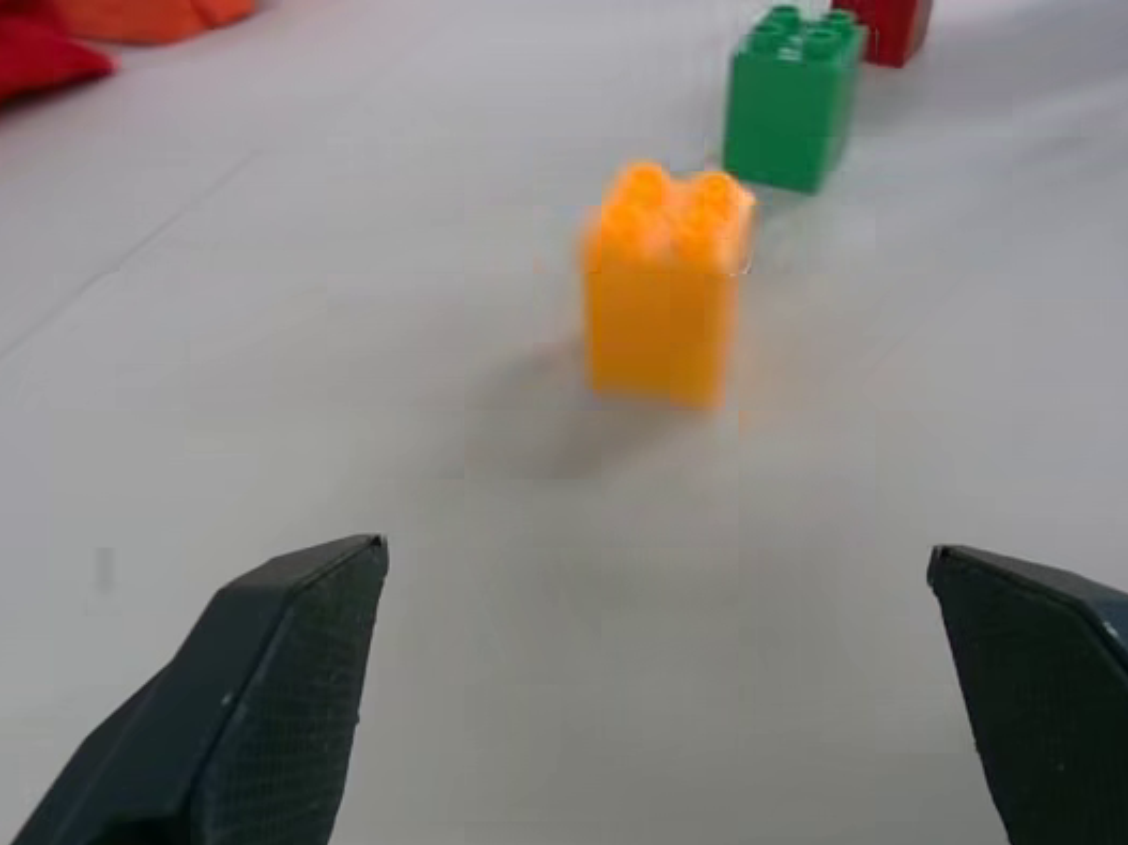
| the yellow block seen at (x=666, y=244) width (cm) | 3.2 |
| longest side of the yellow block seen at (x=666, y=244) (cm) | 4.7 |
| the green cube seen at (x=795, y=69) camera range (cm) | 23.1 |
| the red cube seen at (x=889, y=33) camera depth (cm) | 30.6 |
